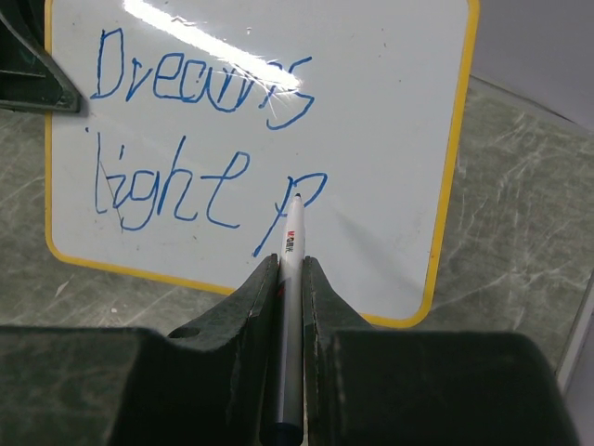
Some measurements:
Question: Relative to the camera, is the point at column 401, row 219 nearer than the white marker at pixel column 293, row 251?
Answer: no

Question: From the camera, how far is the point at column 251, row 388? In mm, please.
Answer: The depth is 80 mm.

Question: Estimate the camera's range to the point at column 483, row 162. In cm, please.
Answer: Estimated at 53.6 cm.

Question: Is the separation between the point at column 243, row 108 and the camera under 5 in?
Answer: no

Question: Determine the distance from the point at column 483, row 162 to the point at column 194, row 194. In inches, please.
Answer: 17.6 in

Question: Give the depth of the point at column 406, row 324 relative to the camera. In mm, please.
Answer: About 235 mm.

